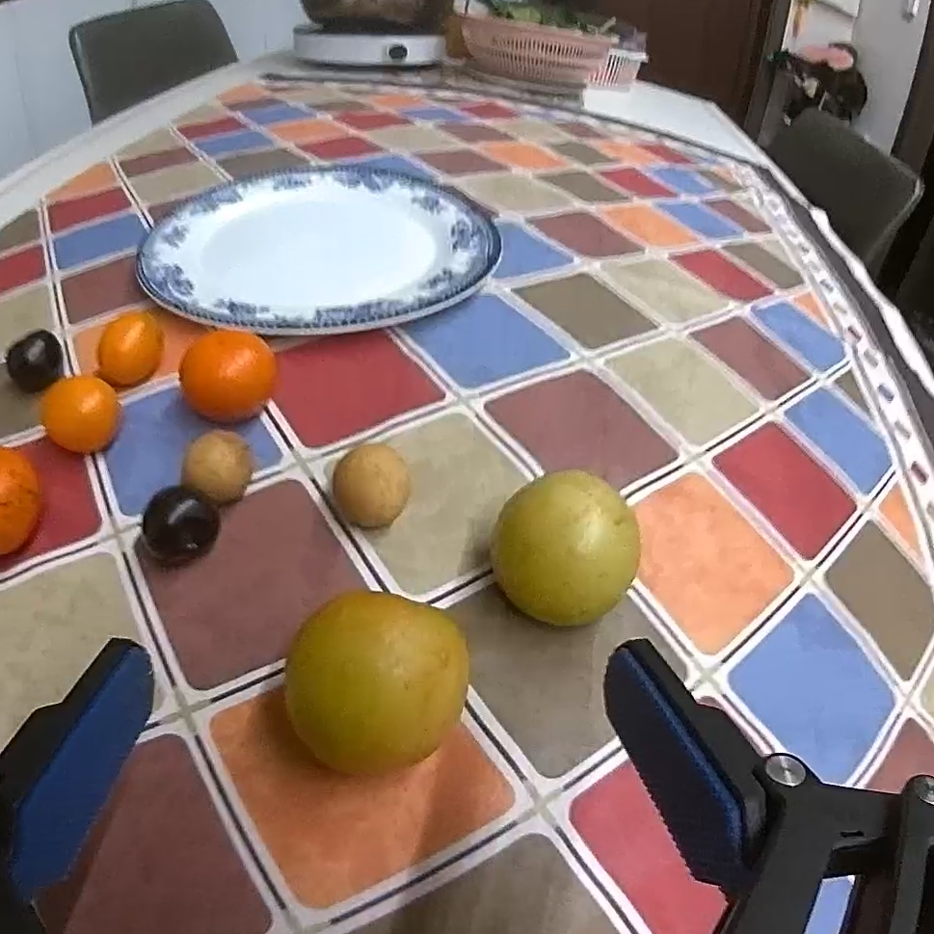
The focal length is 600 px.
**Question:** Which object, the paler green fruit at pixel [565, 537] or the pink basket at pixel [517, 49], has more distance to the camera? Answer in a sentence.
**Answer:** Of the two, the paler green fruit at pixel [565, 537] and the pink basket at pixel [517, 49], the farther is the pink basket.

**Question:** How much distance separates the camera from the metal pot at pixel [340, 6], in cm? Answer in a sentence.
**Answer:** From the viewpoint of this photo, the metal pot at pixel [340, 6] is 67.4 centimetres away.

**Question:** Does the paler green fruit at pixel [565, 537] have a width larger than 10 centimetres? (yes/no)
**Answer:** no

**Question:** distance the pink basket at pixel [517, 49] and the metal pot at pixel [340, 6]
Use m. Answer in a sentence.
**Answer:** The metal pot at pixel [340, 6] lies at a distance from the pink basket at pixel [517, 49] of about 0.270 metres.

